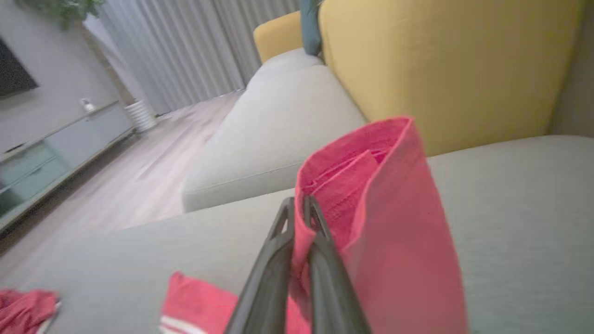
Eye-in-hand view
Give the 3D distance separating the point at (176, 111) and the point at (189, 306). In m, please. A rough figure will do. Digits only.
4.08
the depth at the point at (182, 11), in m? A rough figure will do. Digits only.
2.93
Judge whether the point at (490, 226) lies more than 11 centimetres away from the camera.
yes
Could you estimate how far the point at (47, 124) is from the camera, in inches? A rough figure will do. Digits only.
83
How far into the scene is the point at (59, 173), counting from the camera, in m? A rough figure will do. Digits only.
1.85
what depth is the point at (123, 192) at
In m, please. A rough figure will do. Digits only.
1.61
